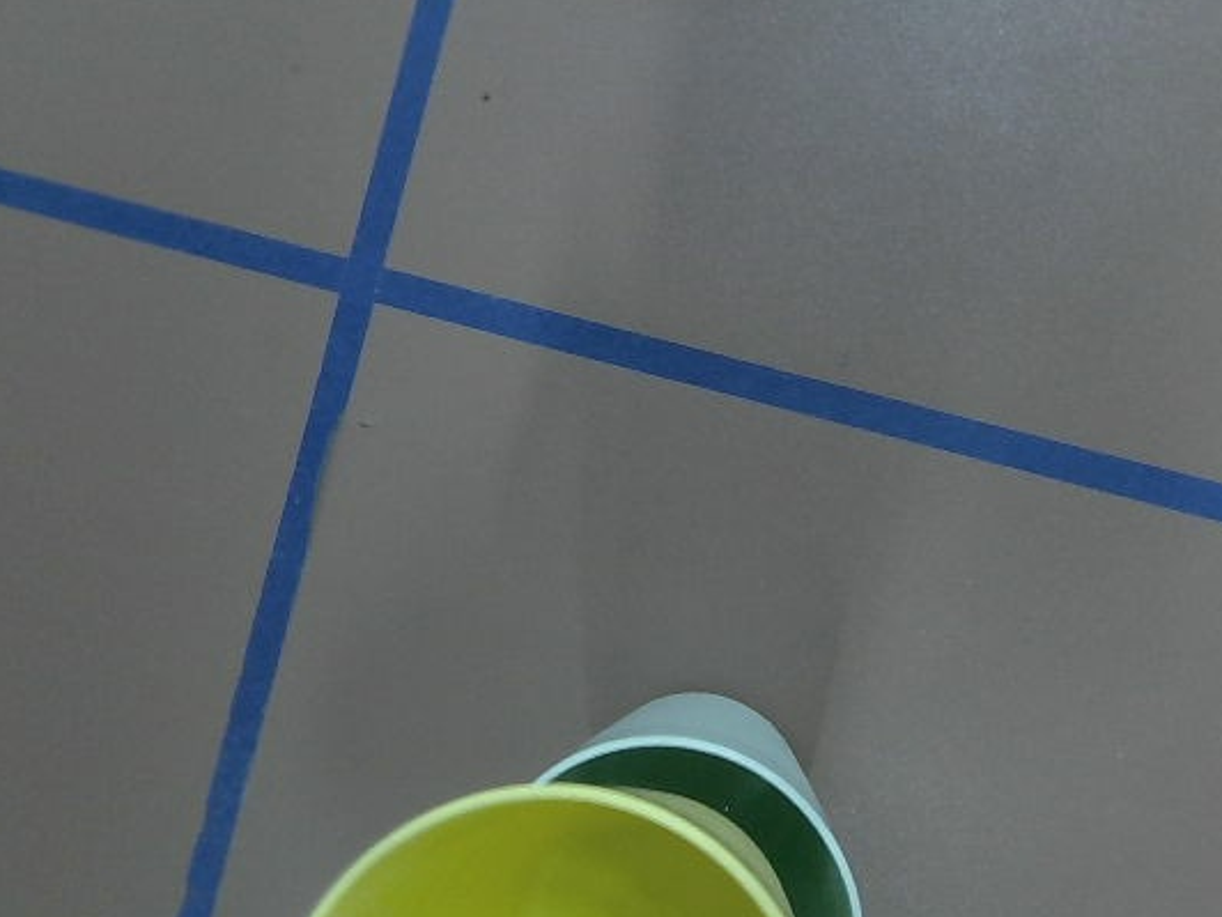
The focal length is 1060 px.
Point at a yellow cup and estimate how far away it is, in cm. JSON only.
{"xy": [522, 899], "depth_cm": 20.4}
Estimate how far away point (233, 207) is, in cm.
29.6
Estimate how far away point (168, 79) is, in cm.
29.6
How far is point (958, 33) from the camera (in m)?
0.29
